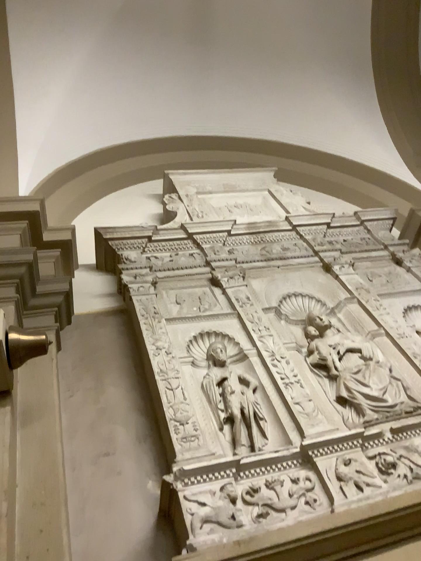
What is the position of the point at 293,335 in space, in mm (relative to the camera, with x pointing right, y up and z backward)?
(466, -316, -2643)

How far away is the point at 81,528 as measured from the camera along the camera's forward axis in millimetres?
1791

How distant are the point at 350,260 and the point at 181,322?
1379 mm

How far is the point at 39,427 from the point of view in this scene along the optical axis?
1947mm

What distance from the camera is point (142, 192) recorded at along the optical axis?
163 inches

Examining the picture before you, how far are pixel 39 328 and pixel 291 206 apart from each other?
2.15 metres

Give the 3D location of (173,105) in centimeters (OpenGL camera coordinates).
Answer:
(-36, 164, -441)

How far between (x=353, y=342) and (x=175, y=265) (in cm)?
119

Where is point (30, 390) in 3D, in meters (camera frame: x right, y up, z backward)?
(-0.79, -0.49, -2.06)

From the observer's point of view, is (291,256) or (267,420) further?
(291,256)

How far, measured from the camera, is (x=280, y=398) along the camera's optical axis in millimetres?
2207

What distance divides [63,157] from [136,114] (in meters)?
0.90

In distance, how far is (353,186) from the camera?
14.5 feet

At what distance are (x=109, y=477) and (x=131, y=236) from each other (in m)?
1.65

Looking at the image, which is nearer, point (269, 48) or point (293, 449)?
point (293, 449)

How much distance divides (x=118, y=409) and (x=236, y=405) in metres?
0.57

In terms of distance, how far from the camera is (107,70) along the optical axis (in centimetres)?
397

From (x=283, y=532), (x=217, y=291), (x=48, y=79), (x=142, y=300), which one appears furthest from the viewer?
(x=48, y=79)

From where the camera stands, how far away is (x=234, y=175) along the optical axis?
13.1 ft

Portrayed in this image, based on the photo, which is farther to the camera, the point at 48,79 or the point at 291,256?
the point at 48,79

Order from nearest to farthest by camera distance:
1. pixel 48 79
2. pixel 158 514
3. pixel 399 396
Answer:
pixel 158 514, pixel 399 396, pixel 48 79

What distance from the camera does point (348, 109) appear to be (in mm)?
4426

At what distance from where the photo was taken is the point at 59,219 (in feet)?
11.5
